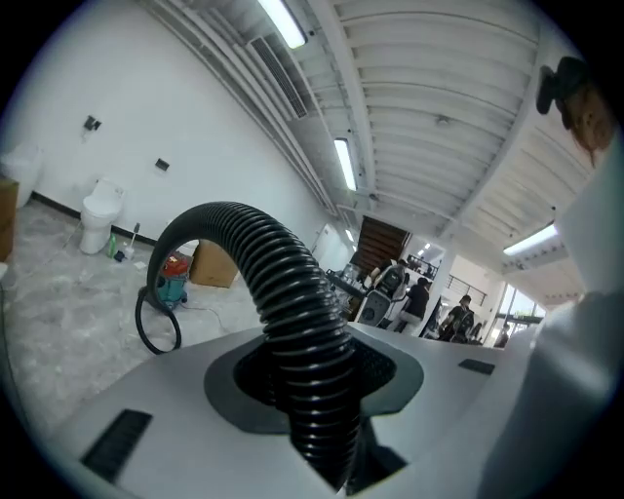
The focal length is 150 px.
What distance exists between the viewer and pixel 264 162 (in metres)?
2.383

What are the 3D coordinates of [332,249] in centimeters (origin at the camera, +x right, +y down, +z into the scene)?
(100.0, -8.0, 645.6)

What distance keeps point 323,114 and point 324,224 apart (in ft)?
11.899

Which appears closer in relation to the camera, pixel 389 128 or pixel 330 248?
pixel 389 128

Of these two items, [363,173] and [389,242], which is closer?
[363,173]

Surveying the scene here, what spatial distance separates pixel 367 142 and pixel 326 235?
3.782 meters

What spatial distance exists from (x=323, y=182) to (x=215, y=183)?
2339mm

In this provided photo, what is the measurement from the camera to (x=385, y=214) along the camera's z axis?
3255mm

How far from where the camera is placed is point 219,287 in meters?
1.800

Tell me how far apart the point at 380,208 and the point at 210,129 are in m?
3.675

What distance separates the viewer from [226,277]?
5.999 ft

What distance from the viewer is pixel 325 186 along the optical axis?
347.1cm

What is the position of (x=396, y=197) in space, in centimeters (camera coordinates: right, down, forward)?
(157.0, -99.7, 238.5)

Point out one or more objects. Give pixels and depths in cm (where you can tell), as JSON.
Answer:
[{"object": "hose", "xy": [292, 321]}, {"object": "vacuum cleaner", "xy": [174, 277], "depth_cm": 87.7}]

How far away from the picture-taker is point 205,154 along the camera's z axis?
158.5 centimetres

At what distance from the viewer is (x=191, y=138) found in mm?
1332

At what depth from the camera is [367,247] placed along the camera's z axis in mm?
4434

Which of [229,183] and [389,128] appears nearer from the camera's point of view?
[389,128]
